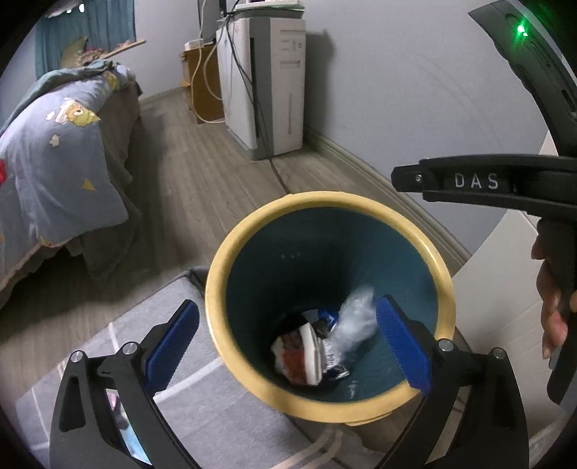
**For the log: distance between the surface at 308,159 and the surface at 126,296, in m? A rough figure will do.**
0.80 m

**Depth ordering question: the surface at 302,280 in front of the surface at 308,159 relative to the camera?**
yes

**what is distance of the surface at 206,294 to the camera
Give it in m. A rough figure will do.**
0.19 m

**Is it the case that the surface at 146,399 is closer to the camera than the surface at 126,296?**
yes

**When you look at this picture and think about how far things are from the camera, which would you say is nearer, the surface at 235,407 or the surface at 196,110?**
the surface at 235,407

